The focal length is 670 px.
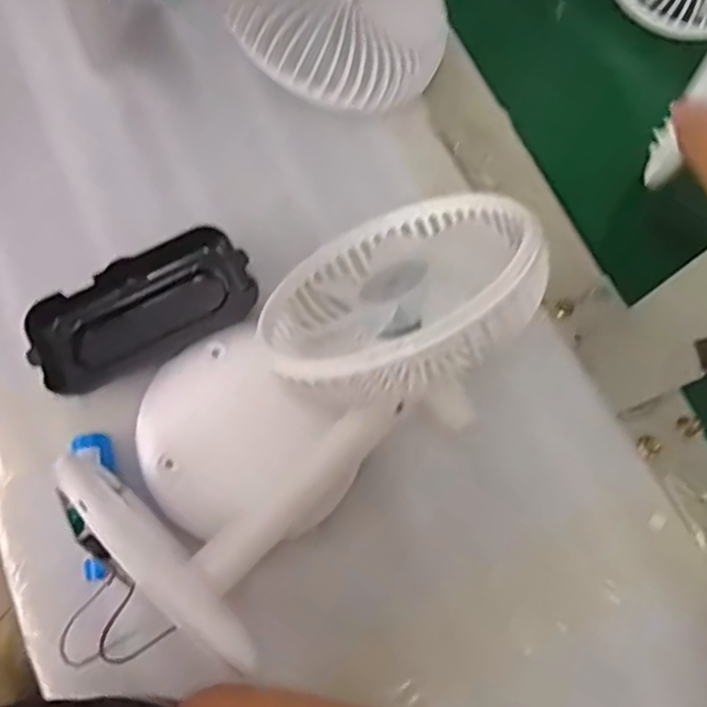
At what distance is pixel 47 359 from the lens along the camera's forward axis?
1.066 ft

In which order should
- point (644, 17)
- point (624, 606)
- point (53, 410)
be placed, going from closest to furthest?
point (624, 606) → point (53, 410) → point (644, 17)

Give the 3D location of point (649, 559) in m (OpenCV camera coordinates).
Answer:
(0.141, 0.098, 0.327)

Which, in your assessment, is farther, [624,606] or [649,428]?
[649,428]

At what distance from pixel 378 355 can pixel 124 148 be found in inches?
8.74

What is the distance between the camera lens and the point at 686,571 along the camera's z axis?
1.063ft

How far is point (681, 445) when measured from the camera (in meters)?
0.355

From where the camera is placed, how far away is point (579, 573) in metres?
0.325

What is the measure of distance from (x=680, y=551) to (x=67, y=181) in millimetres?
377

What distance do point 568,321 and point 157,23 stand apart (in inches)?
11.66

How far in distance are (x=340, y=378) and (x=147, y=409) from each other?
0.414 feet

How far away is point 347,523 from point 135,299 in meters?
0.158

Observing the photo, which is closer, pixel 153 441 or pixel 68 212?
pixel 153 441

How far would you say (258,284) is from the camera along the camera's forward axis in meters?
0.334

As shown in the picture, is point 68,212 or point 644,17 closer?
point 68,212

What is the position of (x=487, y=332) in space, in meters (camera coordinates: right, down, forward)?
(0.050, -0.008, 0.251)

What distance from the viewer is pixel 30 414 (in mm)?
349

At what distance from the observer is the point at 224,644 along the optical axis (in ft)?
0.899

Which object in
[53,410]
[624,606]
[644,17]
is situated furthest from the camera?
[644,17]

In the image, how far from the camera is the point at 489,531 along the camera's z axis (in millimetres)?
336

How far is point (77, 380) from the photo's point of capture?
32.7 cm

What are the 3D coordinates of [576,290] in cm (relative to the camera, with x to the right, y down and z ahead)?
(12.2, -3.4, 37.0)

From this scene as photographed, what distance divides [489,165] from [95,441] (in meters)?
0.262
